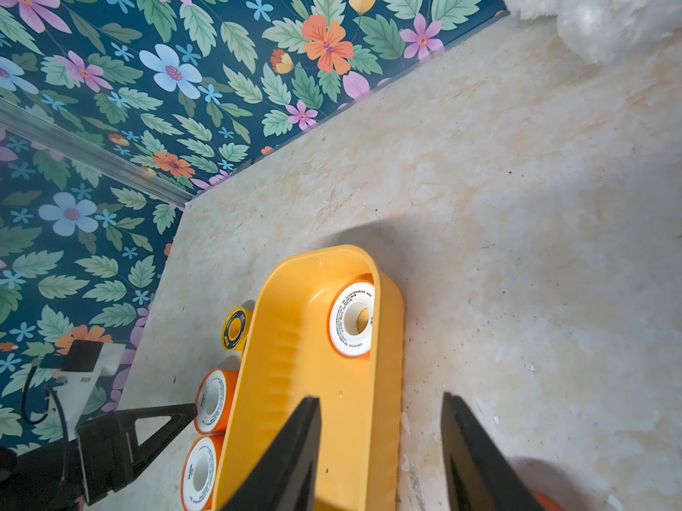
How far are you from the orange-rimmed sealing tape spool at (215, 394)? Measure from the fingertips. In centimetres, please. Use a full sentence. Right now, the orange-rimmed sealing tape spool at (215, 394) is 36.6 centimetres from the gripper tips.
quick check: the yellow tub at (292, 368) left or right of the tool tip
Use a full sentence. Compared with the jaws, the yellow tub at (292, 368) is off to the left.
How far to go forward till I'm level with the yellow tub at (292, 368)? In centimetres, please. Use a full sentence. Looking down the gripper's axis, the fingertips are behind the yellow tub at (292, 368) by 16.8 centimetres.
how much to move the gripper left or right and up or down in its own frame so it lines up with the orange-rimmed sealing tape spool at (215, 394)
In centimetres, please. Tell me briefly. The gripper should go 20.4 centimetres left and 23.7 centimetres down.
